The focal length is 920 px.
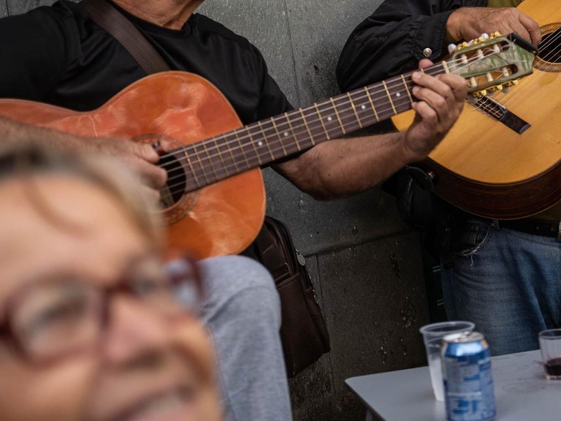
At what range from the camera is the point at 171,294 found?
0.95m

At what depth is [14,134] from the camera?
2221 millimetres

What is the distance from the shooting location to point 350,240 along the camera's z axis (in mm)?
3511

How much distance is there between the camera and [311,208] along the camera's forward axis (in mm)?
3400

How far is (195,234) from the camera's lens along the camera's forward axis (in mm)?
2327

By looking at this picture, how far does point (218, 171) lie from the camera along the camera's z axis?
2.36 meters

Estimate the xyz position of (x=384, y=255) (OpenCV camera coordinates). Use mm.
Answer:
(413, 177, 3621)

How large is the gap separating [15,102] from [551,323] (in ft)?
5.99

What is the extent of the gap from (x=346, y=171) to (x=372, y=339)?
1038 millimetres

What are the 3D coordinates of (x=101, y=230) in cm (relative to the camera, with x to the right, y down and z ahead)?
(-17, 2, 91)

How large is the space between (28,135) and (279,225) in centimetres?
76

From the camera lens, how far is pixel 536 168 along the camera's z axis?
2724 mm

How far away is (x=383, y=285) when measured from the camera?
360 centimetres

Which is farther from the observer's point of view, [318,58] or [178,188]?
[318,58]

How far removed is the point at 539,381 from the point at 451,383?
0.37 meters

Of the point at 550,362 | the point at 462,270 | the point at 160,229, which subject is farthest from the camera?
the point at 462,270

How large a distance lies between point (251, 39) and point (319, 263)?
85 centimetres

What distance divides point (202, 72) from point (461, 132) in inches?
33.2

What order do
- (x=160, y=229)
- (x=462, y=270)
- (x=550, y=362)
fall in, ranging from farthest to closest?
(x=462, y=270)
(x=550, y=362)
(x=160, y=229)

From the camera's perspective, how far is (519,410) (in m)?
1.91

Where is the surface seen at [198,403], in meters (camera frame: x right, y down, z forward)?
(-0.08, 0.18, 0.90)

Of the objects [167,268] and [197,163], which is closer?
[167,268]

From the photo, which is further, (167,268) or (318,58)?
(318,58)
